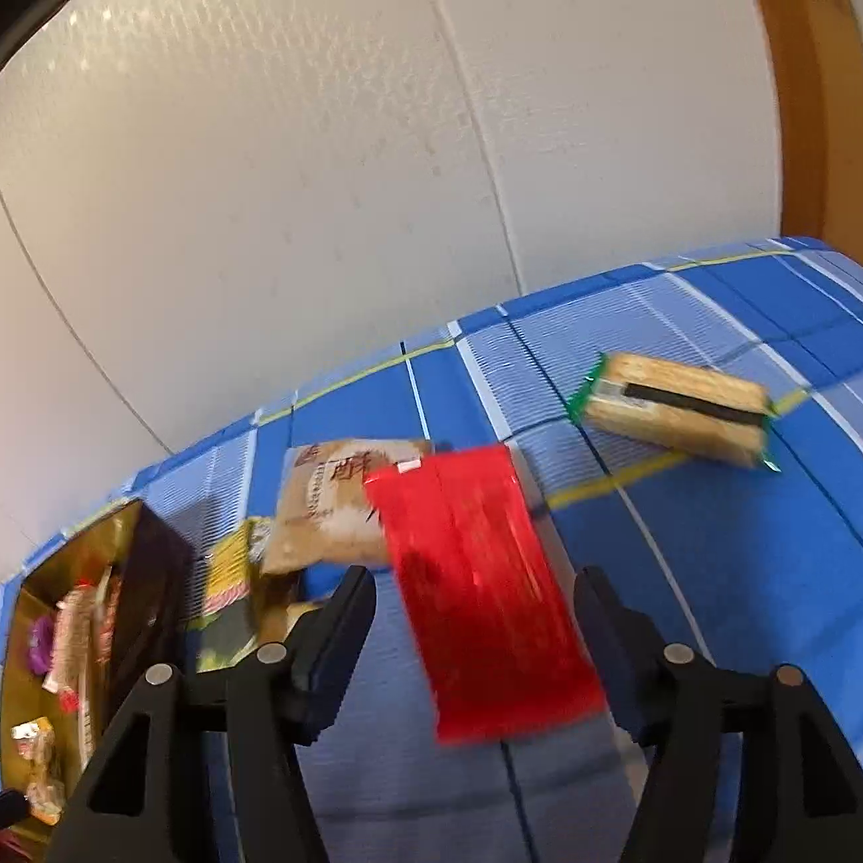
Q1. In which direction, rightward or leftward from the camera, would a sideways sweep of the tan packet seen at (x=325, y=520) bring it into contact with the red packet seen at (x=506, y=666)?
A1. rightward

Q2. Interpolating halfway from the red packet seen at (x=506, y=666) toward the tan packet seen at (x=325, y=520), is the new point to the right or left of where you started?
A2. left

